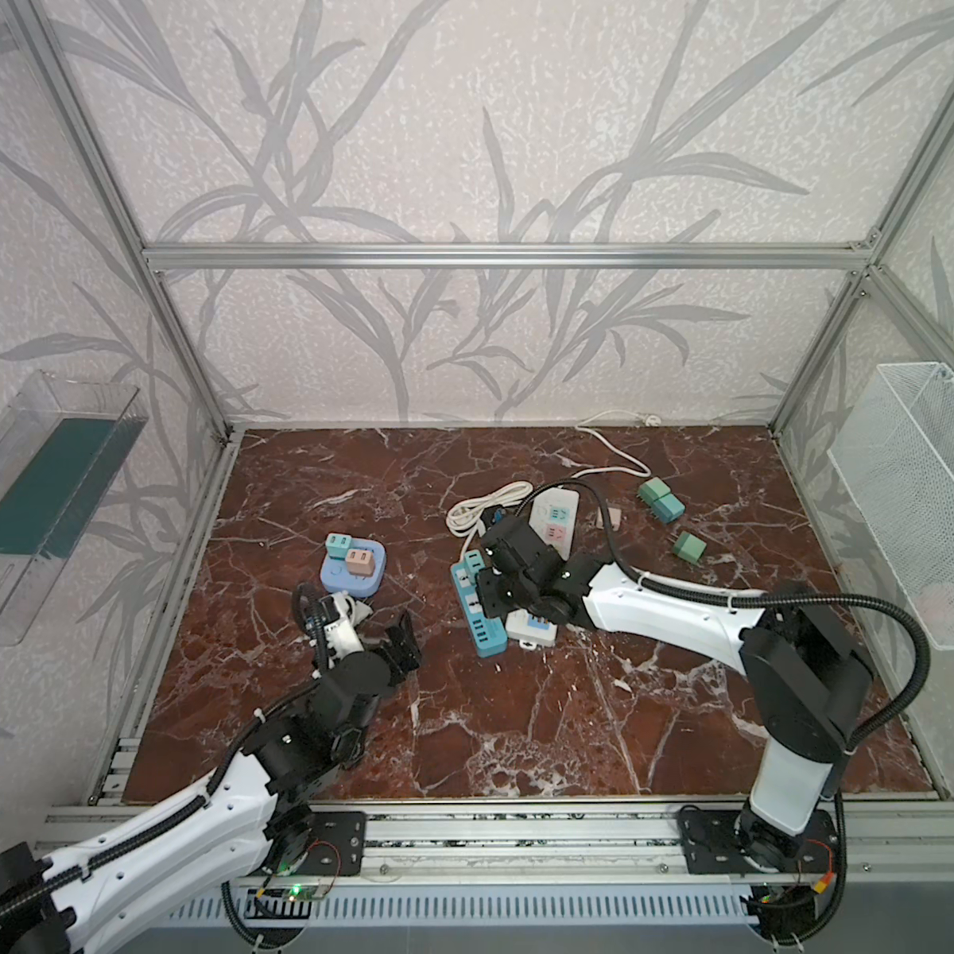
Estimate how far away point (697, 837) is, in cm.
75.6
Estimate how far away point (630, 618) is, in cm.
60.1
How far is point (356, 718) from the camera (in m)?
0.627
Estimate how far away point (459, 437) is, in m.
1.235
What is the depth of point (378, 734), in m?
0.851
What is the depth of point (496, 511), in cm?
81.5
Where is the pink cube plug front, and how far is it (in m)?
(360, 563), 0.951 m
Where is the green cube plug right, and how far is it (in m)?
(688, 547), 1.034 m
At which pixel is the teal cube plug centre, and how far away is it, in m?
(338, 545), 0.972 m
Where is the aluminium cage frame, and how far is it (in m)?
(152, 258), 0.964 m
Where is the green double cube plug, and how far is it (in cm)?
(662, 502), 109.0 cm
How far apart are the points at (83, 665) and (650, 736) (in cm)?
83.5
